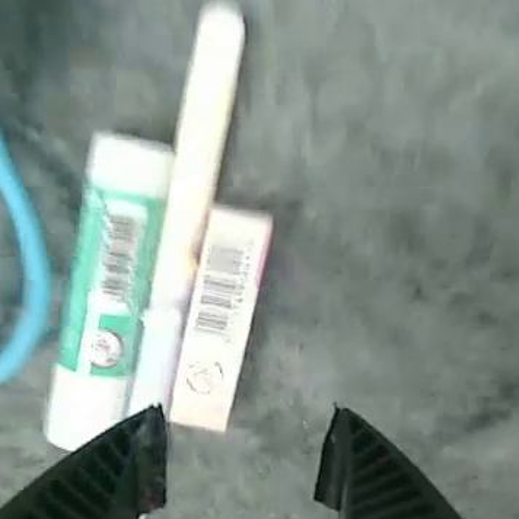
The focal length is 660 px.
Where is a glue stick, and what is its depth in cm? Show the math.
Position in the image: (127, 169)
Edge pixels: (70, 288), (147, 301)
Span in pixels = sqrt((147 - 70)^2 + (301 - 288)^2) = 78 px
Actual span ≈ 1.9 cm
Distance from the camera = focal length * actual span / span in pixels = 660 * 1.9 / 78 = 16.1 cm
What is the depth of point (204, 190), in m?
0.16
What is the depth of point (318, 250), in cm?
17.9
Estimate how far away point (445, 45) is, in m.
0.17
